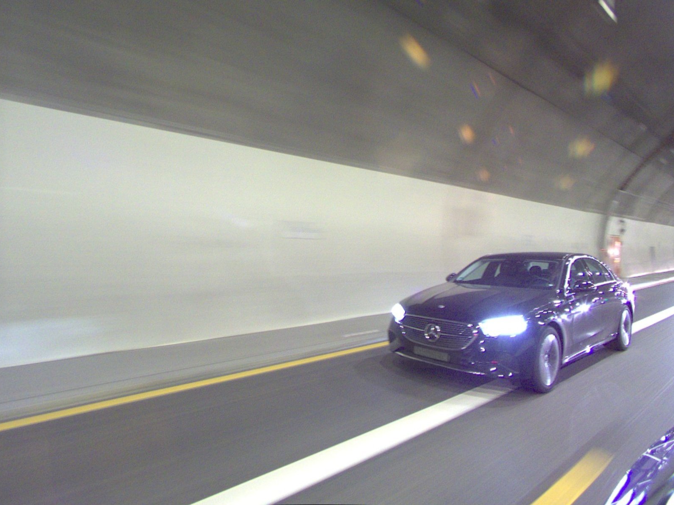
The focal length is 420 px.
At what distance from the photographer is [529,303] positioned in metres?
4.45

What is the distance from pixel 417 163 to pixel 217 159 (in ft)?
16.4

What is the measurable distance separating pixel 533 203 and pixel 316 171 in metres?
9.49

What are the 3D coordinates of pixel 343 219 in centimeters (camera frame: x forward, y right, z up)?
(860, 13, 65)

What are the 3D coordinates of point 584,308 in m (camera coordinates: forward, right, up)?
(5.40, 3.11, -0.68)

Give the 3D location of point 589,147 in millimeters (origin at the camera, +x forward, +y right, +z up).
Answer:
(14640, 8618, 3455)

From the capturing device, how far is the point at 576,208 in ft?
55.7

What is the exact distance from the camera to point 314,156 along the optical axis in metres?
7.77

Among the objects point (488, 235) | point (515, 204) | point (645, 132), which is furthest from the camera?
point (645, 132)

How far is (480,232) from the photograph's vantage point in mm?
12358

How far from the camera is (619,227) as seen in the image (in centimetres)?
2120

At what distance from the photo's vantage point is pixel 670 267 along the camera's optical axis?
28.4 meters

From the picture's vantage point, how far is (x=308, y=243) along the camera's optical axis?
25.9 feet

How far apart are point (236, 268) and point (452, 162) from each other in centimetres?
636

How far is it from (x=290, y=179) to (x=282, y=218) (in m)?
0.68

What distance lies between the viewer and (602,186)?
17822mm

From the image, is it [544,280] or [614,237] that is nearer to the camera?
[544,280]

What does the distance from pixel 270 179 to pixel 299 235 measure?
1.15 metres

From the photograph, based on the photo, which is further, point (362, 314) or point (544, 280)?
point (362, 314)

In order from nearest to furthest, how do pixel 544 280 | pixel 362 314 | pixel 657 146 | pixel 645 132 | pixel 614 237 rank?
pixel 544 280
pixel 362 314
pixel 645 132
pixel 657 146
pixel 614 237

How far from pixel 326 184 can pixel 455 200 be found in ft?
15.0

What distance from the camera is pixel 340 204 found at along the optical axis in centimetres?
845

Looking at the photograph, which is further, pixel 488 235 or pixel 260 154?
pixel 488 235
